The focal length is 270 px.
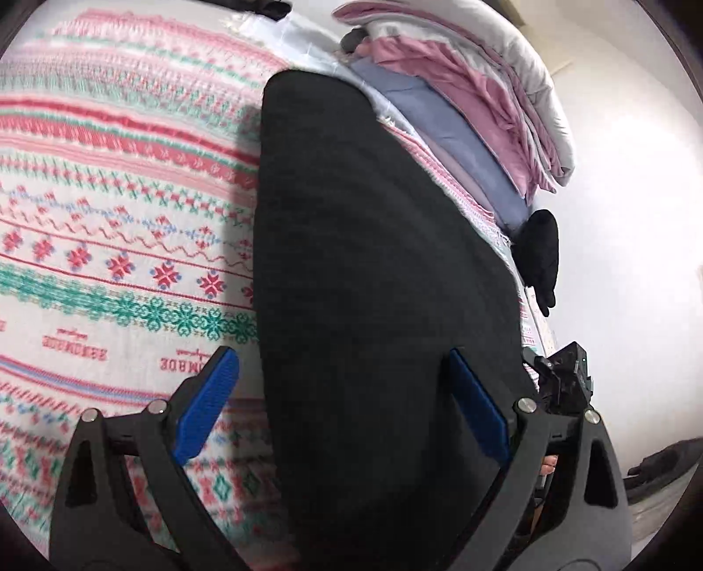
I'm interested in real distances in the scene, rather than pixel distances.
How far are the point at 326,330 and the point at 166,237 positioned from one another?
11.3cm

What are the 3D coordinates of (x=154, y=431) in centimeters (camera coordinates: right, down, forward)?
(-5.4, 4.4, 5.2)

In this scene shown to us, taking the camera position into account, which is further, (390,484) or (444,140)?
(444,140)

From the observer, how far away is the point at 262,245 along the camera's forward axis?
12.7 centimetres

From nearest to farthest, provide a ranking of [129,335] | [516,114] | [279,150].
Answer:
[129,335], [279,150], [516,114]

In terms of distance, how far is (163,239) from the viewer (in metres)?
0.133

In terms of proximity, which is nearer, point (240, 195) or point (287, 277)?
point (287, 277)

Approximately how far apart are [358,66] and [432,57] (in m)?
0.168

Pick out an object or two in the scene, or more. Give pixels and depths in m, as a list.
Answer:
- large black garment (374, 264): 0.125 m

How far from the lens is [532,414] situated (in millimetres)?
62

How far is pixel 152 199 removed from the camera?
135 millimetres

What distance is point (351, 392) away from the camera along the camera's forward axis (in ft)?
0.320

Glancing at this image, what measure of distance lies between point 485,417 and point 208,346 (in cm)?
13.4

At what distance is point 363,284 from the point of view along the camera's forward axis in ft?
0.389

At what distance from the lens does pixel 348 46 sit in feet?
1.669

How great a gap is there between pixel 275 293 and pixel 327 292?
0.94 inches

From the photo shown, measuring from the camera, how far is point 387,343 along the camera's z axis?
0.360ft

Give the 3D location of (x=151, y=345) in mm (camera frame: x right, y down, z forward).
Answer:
(-97, 34, 107)
